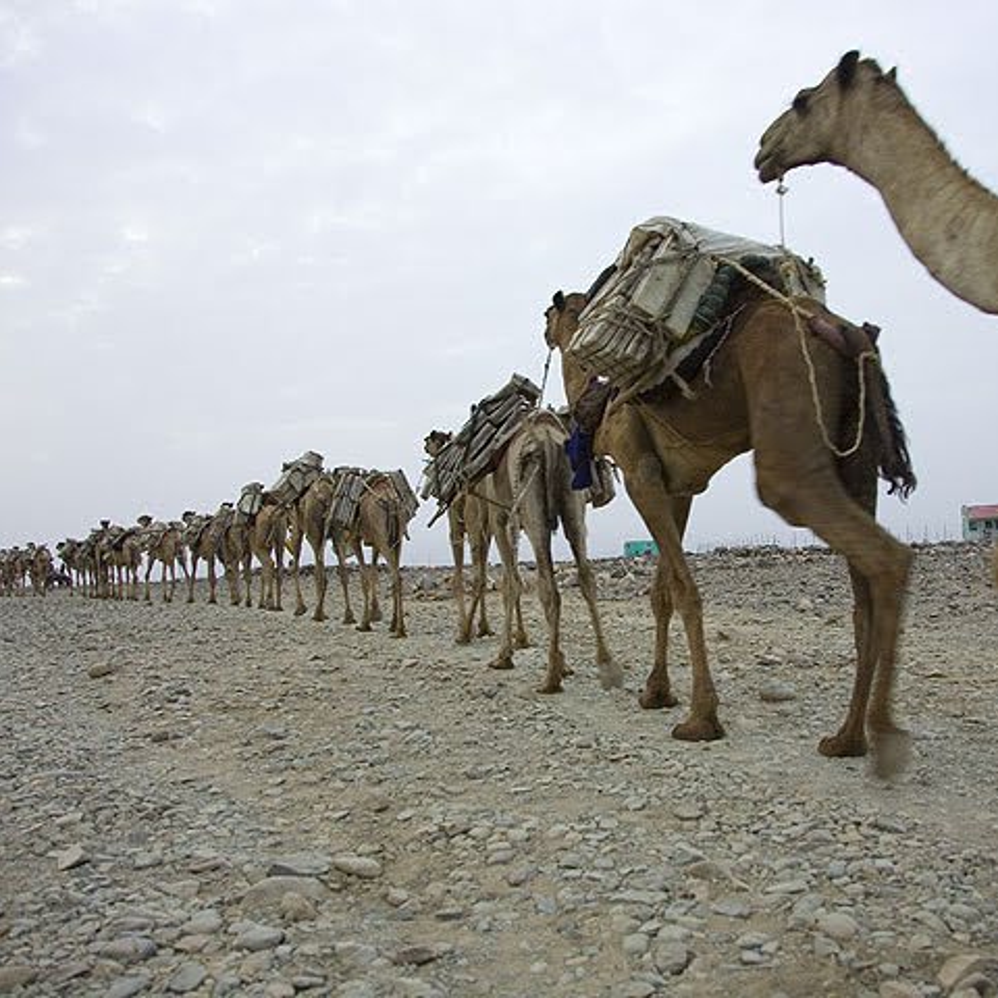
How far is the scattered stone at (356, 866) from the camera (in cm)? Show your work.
Opposite edges: (330, 863), (383, 870)
True size ≈ 23.4 cm
Size in pixels = √((383 − 330)² + (870 − 863)²) = 53 px
Focal length ≈ 840 px
Distance from the camera = focal length × true size ÷ size in pixels = 840 × 23.4 ÷ 53 = 370.9 cm
